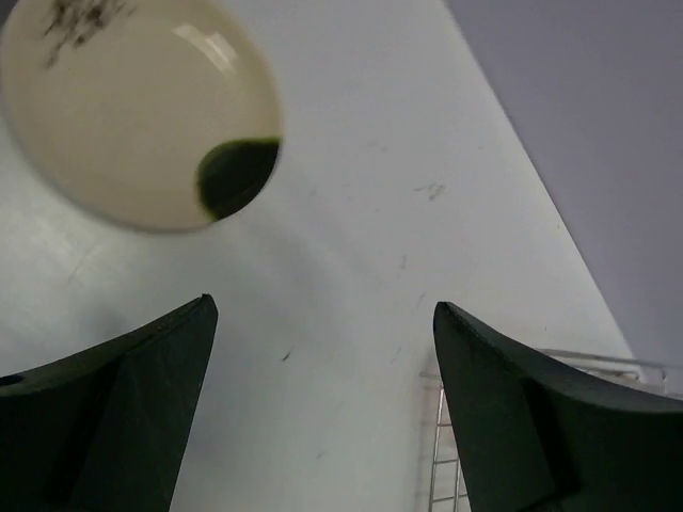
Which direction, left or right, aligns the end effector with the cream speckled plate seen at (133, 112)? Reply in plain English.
In this image, the cream speckled plate seen at (133, 112) sits on the gripper's left.

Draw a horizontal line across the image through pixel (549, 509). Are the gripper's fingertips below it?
No.

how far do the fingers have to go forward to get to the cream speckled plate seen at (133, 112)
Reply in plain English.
The gripper's remaining advance to be level with the cream speckled plate seen at (133, 112) is 0.134 m.

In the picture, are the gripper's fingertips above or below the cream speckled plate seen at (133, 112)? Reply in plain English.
The gripper's fingertips appear below the cream speckled plate seen at (133, 112) in the picture.

